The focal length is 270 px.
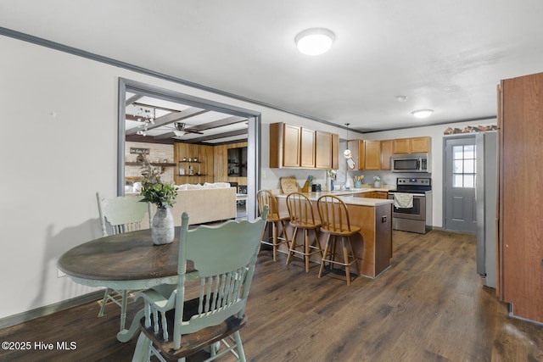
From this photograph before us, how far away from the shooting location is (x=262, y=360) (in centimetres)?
174

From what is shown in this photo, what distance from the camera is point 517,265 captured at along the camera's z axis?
86.9 inches

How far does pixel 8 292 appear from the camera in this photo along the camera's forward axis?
216 centimetres

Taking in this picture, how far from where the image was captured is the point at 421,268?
11.3 feet

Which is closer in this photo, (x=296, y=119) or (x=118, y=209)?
(x=118, y=209)

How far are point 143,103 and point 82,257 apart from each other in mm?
3804

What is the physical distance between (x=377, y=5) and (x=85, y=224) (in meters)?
3.03

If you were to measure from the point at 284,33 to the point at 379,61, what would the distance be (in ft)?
3.68

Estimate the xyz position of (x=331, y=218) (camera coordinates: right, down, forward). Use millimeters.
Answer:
(767, 479, 3436)

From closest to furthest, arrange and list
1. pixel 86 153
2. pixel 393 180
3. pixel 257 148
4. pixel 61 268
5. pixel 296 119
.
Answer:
1. pixel 61 268
2. pixel 86 153
3. pixel 257 148
4. pixel 296 119
5. pixel 393 180

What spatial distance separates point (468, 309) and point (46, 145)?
4000 mm

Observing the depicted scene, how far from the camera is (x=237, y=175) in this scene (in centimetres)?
984

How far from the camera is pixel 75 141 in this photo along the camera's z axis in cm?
247

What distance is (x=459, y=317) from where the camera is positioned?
89.2 inches

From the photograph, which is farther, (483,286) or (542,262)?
(483,286)

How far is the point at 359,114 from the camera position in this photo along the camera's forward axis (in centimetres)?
506

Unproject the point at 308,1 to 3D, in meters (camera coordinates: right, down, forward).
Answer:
(0.25, -1.20, 1.78)

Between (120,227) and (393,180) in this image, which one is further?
(393,180)

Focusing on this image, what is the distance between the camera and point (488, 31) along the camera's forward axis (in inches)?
83.9

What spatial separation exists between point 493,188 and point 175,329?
133 inches

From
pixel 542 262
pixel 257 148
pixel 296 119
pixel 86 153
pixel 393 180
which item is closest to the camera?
pixel 542 262

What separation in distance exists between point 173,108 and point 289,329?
4516 millimetres

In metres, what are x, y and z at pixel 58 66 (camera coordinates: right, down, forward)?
(-1.89, -1.02, 2.38)
